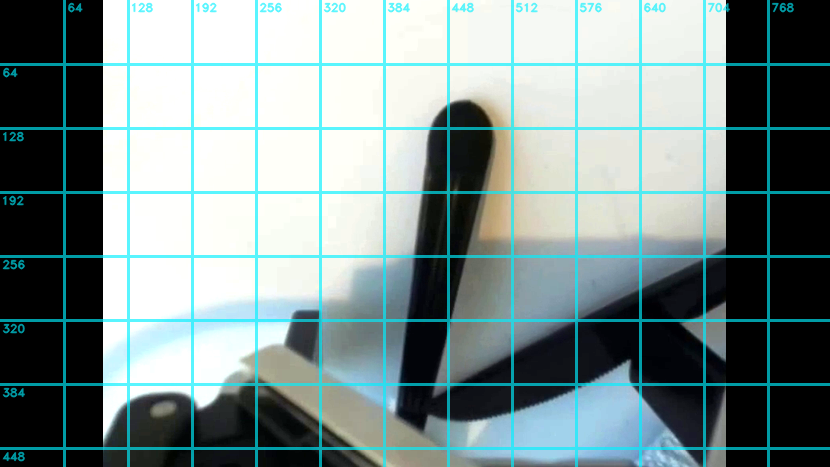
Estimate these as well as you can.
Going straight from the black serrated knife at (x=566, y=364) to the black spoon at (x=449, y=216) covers 4.9 centimetres.
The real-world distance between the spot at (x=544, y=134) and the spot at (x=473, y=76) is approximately 2.3 centimetres.
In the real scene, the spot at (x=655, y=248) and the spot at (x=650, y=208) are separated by 1.1 centimetres, point to point.
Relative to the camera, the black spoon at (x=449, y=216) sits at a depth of 14.5 centimetres.
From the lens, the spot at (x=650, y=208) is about 15.7 centimetres away.
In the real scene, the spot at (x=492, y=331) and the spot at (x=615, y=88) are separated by 7.0 centimetres, point to point.
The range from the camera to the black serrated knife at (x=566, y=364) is 15.3 centimetres.
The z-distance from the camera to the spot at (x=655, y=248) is 15.9 centimetres.
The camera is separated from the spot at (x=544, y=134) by 15.2 centimetres.
